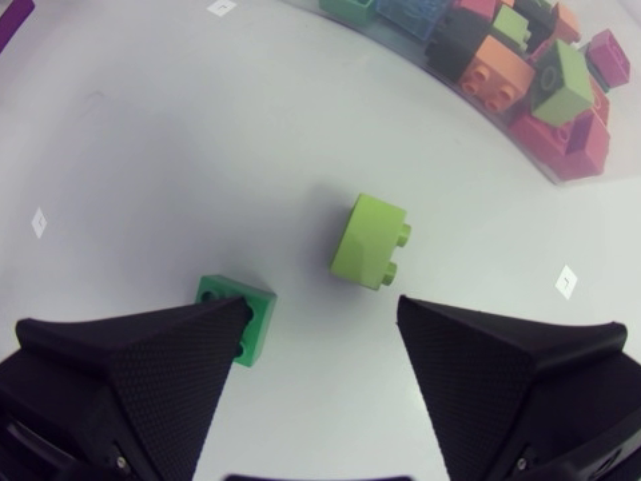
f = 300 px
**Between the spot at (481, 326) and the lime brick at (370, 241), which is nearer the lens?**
the spot at (481, 326)

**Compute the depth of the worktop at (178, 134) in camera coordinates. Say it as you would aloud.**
six inches

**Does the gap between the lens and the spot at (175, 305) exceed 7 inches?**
nope

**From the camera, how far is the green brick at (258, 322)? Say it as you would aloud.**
five inches

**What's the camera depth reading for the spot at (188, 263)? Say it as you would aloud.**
six inches

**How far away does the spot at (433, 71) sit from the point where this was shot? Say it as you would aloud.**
five inches

